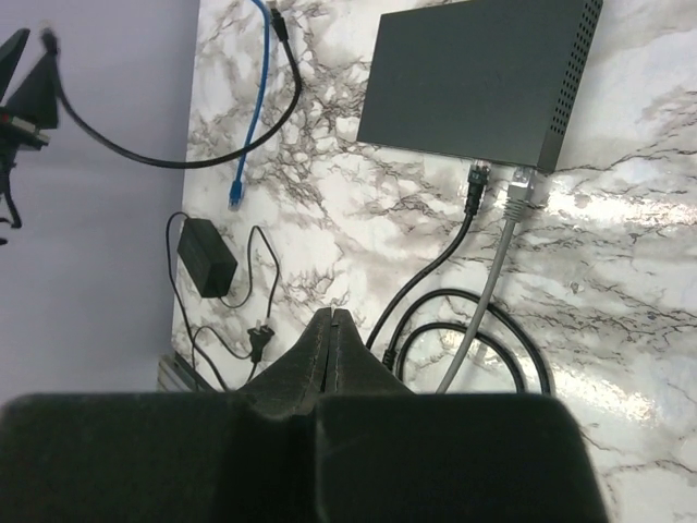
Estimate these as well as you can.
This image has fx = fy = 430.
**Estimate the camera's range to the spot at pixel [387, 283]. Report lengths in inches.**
I'd say 14.3 in.

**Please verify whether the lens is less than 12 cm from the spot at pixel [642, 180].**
no

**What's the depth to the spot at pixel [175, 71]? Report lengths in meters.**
0.657 m, roughly.

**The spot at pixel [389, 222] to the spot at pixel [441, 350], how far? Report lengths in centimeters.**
Looks like 11.3 cm.

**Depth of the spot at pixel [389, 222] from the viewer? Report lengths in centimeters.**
I'd say 36.1 cm.

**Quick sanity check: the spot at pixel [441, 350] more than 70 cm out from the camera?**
no

